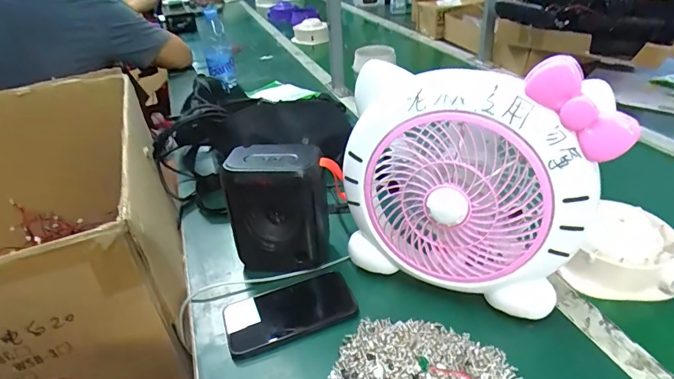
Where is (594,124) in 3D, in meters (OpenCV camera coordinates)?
(0.221, -0.055, 0.355)

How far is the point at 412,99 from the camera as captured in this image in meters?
0.41

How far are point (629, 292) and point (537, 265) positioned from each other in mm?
168

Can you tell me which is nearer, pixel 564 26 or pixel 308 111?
pixel 308 111

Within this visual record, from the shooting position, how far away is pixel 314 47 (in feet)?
4.16

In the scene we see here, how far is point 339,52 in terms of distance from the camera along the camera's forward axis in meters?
0.97

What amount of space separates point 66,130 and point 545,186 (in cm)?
71.5

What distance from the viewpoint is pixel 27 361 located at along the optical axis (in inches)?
16.56

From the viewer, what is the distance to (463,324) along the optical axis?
48.4 centimetres

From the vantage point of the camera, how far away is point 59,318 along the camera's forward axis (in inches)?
16.26

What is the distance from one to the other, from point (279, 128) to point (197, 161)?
17.1 centimetres

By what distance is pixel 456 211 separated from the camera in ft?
1.35

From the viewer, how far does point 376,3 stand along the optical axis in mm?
1639

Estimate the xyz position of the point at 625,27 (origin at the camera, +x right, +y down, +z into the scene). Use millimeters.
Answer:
(602, -337, 866)

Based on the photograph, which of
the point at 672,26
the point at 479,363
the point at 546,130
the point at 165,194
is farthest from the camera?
the point at 672,26

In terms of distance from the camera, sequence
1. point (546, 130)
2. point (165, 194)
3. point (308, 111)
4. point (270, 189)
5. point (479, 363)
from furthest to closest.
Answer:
point (308, 111), point (165, 194), point (270, 189), point (479, 363), point (546, 130)

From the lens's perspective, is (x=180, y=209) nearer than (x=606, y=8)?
Yes

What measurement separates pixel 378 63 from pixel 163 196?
38.5cm

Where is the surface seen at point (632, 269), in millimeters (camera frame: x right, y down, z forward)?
(342, 92, 480)

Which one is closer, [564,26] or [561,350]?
[561,350]

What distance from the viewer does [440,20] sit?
4.120 ft

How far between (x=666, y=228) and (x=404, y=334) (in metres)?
0.35

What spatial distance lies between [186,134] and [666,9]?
3.522 ft
